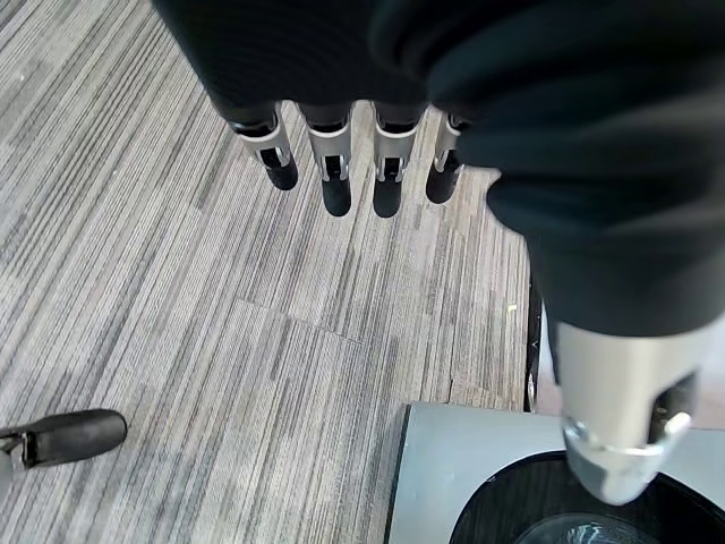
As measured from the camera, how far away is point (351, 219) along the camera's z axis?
2.729 feet

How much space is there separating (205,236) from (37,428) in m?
0.36

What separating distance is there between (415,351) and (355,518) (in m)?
0.38

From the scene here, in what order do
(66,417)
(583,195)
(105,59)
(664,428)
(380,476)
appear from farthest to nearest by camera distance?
1. (380,476)
2. (105,59)
3. (66,417)
4. (664,428)
5. (583,195)

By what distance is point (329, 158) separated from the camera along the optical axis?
142mm

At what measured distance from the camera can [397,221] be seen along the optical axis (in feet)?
3.03

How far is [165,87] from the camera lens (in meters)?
0.63

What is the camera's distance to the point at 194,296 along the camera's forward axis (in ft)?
1.99

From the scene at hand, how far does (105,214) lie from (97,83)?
22.4 centimetres

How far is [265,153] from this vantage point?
135mm

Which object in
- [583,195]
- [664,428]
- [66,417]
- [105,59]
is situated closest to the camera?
[583,195]

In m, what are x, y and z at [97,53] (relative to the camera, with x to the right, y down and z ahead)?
(-0.451, -0.395, 0.579)

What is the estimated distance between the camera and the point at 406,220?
0.94 metres

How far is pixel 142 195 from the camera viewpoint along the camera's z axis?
58.7cm

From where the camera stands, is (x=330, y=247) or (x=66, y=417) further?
(x=330, y=247)

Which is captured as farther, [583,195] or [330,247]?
[330,247]

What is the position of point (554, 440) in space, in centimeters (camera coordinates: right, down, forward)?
(29.7, 23.9, 57.0)

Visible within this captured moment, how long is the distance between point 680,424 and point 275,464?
67.1 centimetres

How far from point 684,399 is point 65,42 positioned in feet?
2.78

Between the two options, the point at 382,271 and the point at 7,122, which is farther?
the point at 382,271

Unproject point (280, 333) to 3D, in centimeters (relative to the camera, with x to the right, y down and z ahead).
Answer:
(-17.5, 8.1, 68.5)

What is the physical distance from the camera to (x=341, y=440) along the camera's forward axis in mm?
726

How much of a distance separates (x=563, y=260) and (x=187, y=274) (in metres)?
0.65
